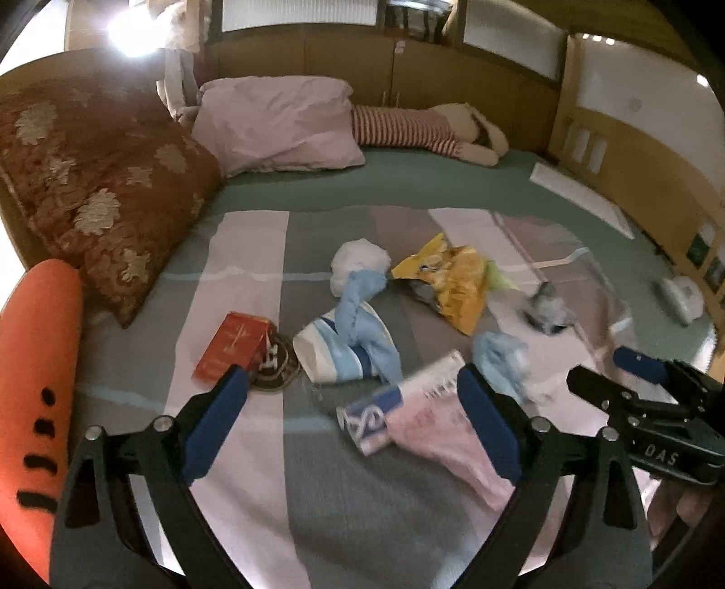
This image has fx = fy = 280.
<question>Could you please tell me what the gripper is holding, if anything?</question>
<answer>Nothing</answer>
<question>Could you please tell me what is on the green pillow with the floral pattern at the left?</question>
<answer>The pillow with the floral pattern at the left is reddish-brown, not green, and nothing appears to be resting on it.</answer>
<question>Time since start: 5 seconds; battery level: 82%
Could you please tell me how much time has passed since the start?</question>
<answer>5 seconds</answer>
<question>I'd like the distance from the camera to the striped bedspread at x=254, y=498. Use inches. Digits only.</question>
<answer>6.9</answer>
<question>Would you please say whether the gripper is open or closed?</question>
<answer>The gripper is open.</answer>
